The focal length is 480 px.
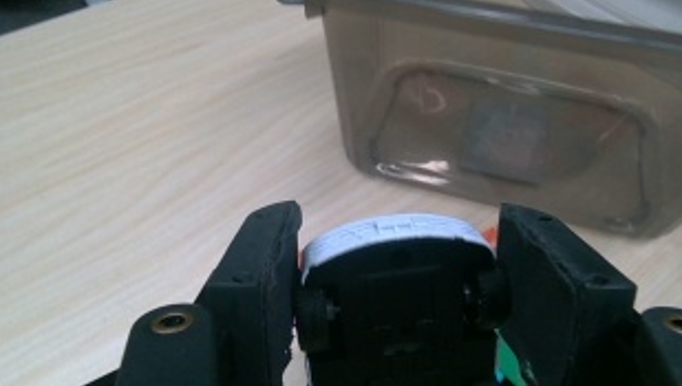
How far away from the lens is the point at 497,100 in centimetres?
21.7

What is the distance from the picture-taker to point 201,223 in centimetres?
28.0

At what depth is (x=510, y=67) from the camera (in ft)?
0.656

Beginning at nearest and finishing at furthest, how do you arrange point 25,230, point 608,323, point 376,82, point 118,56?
point 608,323 → point 376,82 → point 25,230 → point 118,56

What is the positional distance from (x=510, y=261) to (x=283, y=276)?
4.6cm

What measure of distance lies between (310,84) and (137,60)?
0.141 m

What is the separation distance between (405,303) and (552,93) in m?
0.149

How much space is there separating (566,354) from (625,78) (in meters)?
0.151

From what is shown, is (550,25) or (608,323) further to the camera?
(550,25)

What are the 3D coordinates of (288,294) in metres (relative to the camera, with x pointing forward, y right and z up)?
(0.091, -0.010, -0.019)

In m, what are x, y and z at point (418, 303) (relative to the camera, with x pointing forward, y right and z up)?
(0.094, 0.016, -0.022)

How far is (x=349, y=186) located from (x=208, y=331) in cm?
23.1

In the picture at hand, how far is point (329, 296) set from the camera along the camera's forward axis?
3.74 inches

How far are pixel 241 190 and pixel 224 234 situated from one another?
0.109 feet

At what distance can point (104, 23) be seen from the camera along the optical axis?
0.422m

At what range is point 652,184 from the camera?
22.5 cm

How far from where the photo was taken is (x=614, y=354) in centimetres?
7.2

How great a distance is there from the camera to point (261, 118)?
0.337m

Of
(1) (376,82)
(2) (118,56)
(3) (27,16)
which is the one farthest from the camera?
(3) (27,16)

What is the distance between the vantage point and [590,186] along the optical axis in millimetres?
241

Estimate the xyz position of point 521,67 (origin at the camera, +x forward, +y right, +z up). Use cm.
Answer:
(19.8, 7.5, 5.2)

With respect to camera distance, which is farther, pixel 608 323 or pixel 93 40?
pixel 93 40
